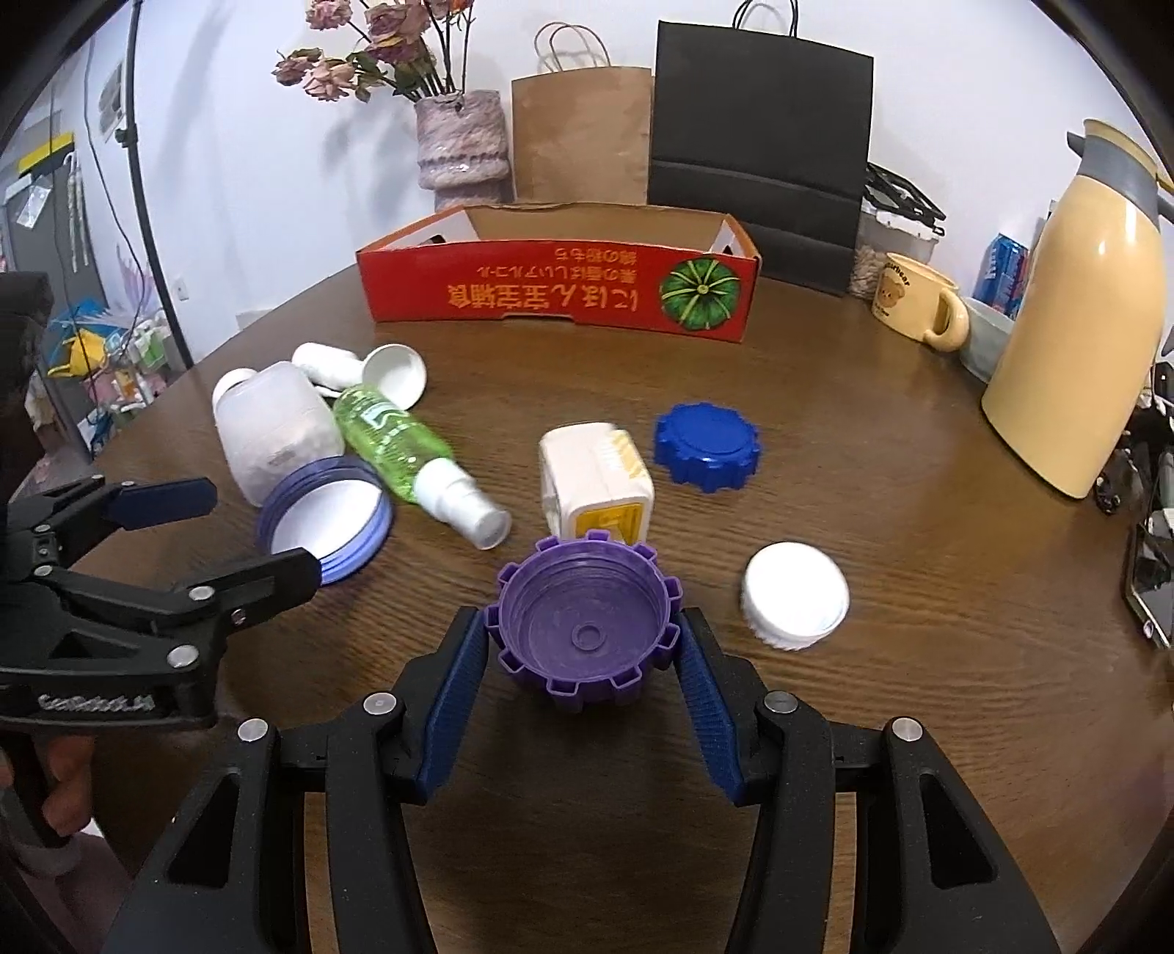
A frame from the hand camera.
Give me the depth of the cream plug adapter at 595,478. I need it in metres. Roughly 0.151 m.
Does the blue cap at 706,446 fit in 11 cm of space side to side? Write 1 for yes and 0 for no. 1
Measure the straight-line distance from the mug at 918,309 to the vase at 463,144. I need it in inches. 22.8 in
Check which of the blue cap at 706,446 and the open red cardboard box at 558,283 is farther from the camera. I think the open red cardboard box.
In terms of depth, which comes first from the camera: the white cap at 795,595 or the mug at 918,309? The white cap is closer to the camera.
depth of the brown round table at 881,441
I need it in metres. Around 0.232 m.
